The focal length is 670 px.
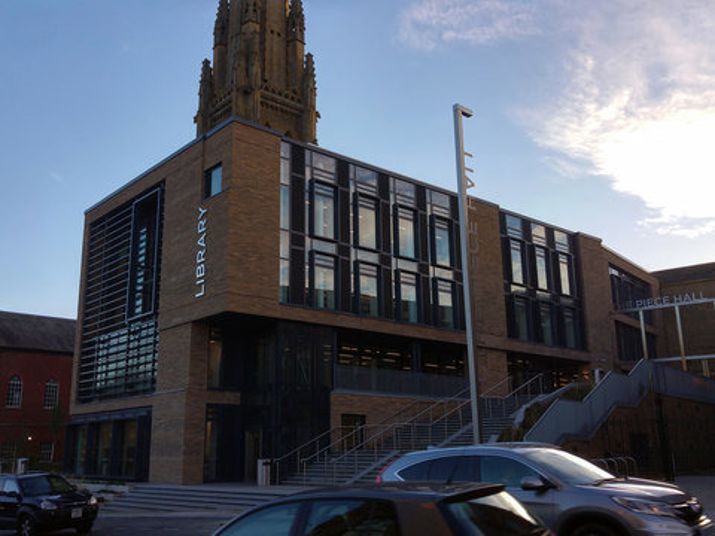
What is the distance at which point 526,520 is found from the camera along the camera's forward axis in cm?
467

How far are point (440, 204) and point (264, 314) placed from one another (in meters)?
12.7

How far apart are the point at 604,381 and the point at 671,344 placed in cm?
3404

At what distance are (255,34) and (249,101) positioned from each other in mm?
6834

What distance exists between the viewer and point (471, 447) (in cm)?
900

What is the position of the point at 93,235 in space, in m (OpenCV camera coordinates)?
(-14.48, -1.76, 36.06)

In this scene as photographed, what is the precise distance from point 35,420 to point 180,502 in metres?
36.1

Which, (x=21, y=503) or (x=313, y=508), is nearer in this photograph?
(x=313, y=508)

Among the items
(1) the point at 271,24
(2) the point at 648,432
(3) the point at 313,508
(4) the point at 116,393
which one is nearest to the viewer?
(3) the point at 313,508

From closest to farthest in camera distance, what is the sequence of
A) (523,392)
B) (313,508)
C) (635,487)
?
(313,508) < (635,487) < (523,392)

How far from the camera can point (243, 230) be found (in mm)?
25691

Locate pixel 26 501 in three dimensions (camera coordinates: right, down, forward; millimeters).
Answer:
(-7106, 4997, 14038)

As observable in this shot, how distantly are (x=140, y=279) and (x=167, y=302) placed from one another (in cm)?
396

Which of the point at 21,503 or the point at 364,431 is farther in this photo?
the point at 364,431

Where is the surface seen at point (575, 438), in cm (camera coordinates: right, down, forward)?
(668, 523, 2098)

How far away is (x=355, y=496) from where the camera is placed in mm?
4623

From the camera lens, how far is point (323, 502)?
4.71 m

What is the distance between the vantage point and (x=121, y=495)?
79.6 ft

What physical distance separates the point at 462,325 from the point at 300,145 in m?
12.2

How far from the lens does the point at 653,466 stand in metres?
24.3

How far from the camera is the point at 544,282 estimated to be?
3992 centimetres

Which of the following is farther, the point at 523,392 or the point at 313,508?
the point at 523,392

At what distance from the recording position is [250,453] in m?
26.8
